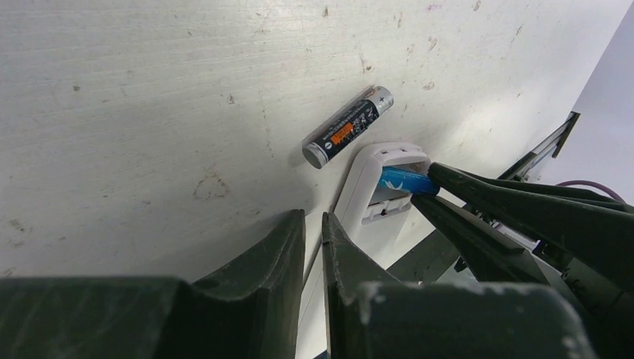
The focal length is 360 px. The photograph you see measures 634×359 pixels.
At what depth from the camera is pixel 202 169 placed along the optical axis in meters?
0.104

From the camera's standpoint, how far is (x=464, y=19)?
0.551 ft

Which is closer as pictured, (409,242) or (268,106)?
(268,106)

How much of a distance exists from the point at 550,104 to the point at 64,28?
0.489 metres

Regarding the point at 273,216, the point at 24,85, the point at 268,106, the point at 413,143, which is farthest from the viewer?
the point at 413,143

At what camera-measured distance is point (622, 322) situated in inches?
4.34

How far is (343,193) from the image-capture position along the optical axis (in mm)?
162

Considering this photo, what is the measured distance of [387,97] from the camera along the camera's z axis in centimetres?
13.8

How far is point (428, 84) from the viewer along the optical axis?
0.176 metres

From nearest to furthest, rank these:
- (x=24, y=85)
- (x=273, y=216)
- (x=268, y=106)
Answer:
(x=24, y=85), (x=268, y=106), (x=273, y=216)

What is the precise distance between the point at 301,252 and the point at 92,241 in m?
0.068

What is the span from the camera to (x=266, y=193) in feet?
0.428

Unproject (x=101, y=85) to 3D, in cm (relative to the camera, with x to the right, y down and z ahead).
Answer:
(-4.5, -2.0, 7.5)

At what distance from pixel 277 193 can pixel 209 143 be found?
40 mm

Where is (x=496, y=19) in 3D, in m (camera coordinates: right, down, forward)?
(0.101, -0.089, 0.193)

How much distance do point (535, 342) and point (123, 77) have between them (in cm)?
8.5

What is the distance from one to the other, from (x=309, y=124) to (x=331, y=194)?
45 mm

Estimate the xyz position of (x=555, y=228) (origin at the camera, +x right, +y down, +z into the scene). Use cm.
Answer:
(8.2, 1.7, 11.9)

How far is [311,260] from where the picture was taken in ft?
0.592

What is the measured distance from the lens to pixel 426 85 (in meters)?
0.176

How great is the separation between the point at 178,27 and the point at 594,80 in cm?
72.2

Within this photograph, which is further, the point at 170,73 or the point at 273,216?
the point at 273,216
